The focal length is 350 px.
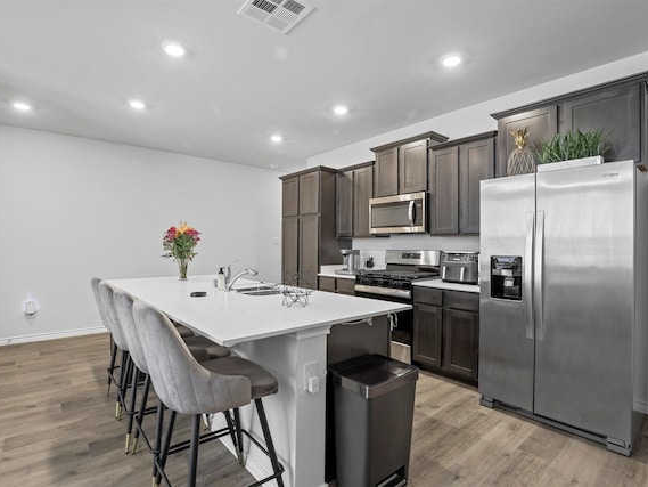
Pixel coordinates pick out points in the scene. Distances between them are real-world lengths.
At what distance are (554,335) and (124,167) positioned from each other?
5.56 meters

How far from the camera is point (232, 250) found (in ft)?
20.7

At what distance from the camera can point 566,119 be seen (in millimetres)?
2823

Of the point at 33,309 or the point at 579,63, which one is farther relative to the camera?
the point at 33,309

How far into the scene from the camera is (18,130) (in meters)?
4.33

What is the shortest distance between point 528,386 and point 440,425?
705 millimetres

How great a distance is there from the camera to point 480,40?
2527mm

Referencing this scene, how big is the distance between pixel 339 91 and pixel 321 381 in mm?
2732

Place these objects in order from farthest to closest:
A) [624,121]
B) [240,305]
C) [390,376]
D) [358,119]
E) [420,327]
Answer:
1. [358,119]
2. [420,327]
3. [624,121]
4. [240,305]
5. [390,376]

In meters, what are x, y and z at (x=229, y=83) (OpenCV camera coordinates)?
(-0.87, -1.47, 3.20)

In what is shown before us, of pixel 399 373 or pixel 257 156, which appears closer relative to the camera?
pixel 399 373

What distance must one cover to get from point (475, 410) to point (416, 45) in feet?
9.07

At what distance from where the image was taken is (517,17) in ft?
7.48

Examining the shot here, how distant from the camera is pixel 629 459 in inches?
83.4

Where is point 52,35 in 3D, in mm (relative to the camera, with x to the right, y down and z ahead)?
(-1909, -1459, 2412)

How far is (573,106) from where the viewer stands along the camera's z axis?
9.13 ft

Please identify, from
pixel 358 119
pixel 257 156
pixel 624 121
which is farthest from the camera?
pixel 257 156

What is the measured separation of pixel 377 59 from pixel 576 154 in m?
1.60

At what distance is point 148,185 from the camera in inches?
211

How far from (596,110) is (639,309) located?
1468mm

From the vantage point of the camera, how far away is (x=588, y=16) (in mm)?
2285

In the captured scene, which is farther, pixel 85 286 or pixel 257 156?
pixel 257 156

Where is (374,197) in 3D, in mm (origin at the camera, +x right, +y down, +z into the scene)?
(632, -578, 4465)
